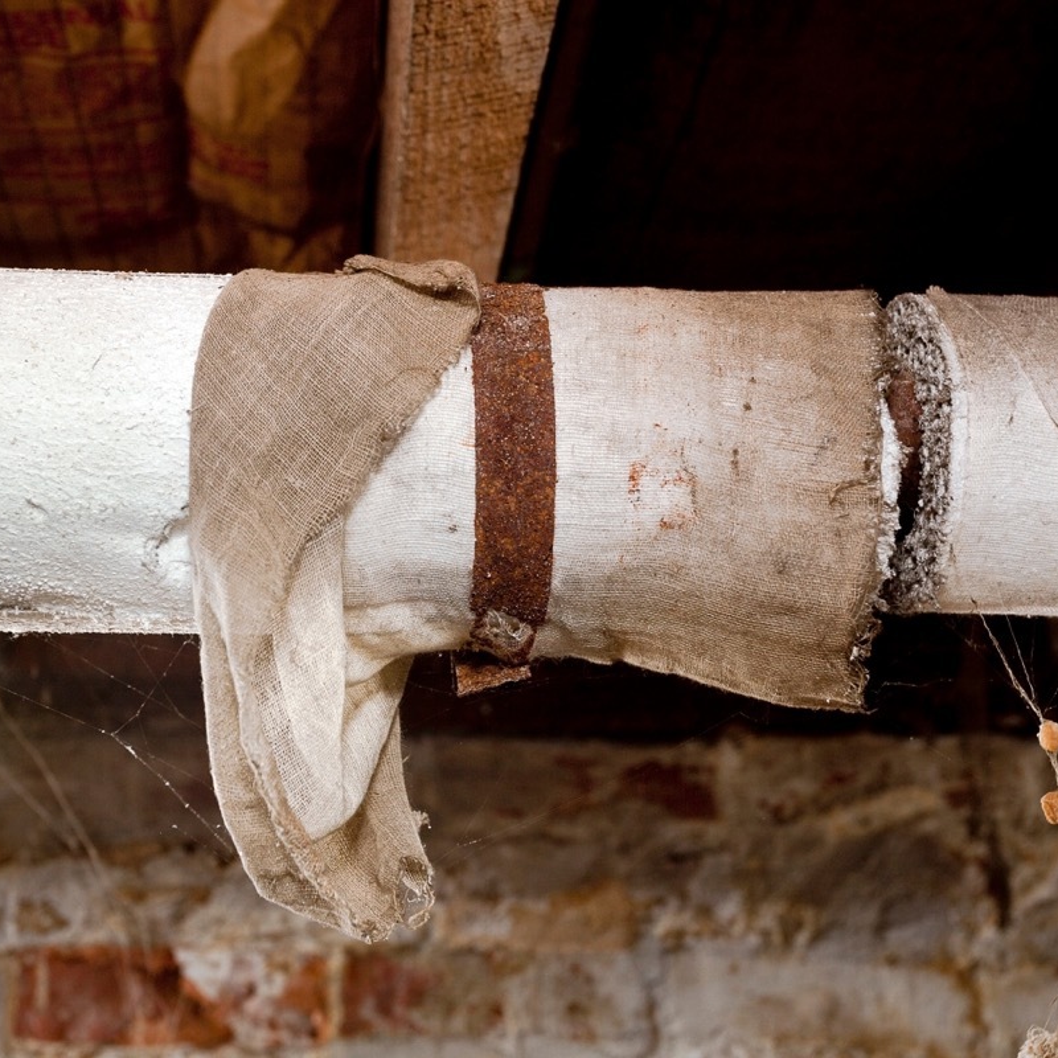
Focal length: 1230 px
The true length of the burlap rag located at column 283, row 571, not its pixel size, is 192 millimeters.
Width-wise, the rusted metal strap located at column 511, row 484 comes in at 23 millimeters.
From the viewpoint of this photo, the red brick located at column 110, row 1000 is 716 millimeters away.
